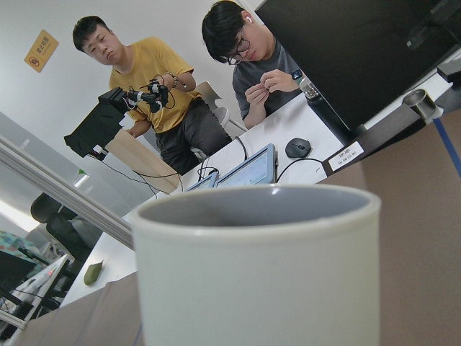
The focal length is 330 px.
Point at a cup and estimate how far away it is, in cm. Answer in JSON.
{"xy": [258, 264], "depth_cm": 9.2}
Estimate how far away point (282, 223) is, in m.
0.170
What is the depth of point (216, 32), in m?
1.267
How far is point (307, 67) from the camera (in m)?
0.618
